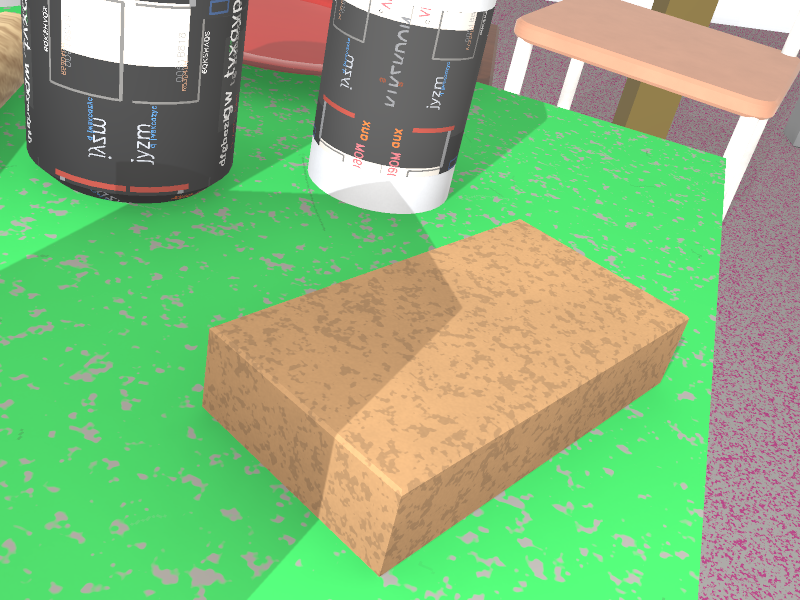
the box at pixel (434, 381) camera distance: 0.19m.
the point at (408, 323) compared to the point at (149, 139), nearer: The point at (408, 323).
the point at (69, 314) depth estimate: 0.23m.
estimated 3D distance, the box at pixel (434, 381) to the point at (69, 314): 0.10m.
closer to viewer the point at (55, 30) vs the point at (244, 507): The point at (244, 507).
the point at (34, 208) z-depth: 0.27m.
